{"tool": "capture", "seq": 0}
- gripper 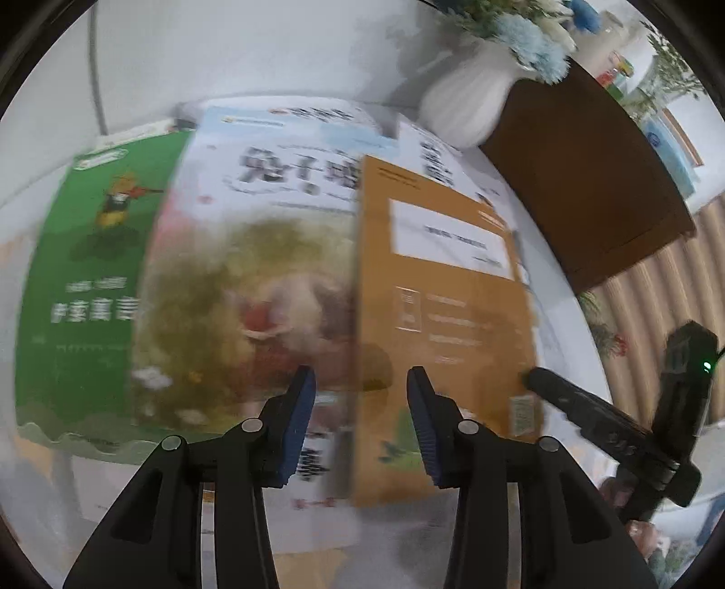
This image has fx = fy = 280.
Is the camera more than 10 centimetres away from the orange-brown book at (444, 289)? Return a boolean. true
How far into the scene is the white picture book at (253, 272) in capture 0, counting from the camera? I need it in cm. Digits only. 13.8
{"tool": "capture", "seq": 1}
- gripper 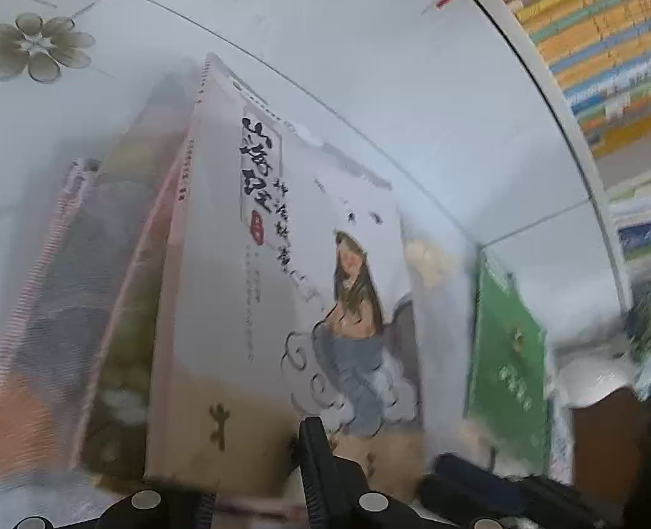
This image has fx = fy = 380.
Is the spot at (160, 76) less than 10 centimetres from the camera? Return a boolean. false
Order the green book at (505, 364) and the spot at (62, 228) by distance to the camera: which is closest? spot at (62, 228)
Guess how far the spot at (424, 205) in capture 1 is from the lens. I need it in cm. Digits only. 38.5
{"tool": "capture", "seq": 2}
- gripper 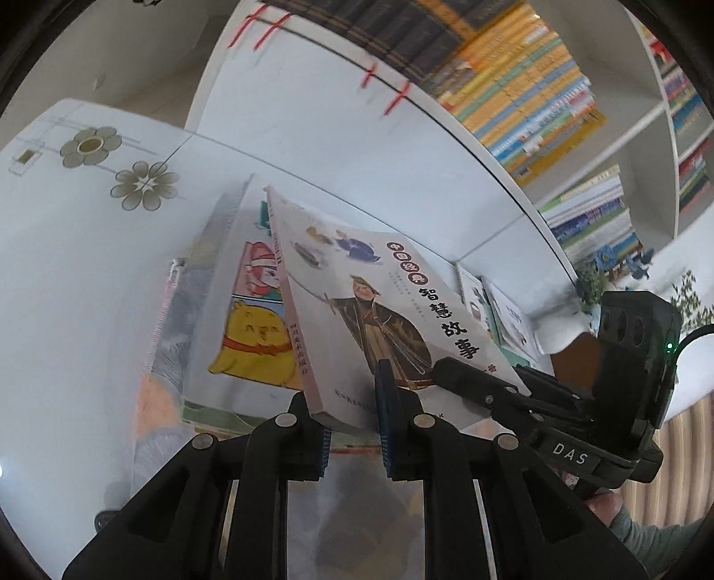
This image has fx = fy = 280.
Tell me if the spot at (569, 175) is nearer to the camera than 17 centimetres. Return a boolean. false
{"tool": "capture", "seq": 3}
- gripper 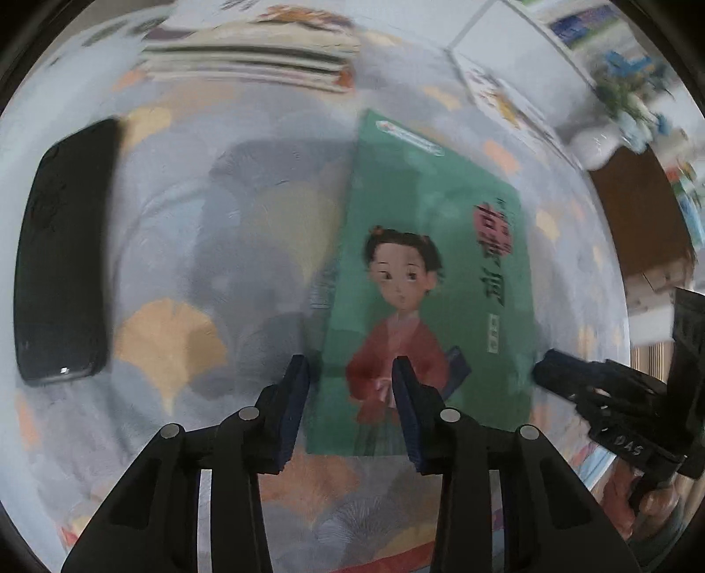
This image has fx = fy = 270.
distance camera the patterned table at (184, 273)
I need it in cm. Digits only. 11.4
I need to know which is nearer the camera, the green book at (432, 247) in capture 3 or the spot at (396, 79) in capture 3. green book at (432, 247) in capture 3
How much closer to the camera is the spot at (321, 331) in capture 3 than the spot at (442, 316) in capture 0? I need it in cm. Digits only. 3.7
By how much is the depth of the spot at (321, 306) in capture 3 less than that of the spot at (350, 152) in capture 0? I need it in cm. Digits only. 7.1
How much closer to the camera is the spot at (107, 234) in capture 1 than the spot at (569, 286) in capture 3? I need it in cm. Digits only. 8.9
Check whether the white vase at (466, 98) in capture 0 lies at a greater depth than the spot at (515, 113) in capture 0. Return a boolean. false
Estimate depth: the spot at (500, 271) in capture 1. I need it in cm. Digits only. 48.0
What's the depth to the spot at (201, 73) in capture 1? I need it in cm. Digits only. 23.0
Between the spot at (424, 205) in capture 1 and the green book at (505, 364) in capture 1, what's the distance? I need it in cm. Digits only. 17.9
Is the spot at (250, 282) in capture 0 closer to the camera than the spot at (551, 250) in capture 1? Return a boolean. true
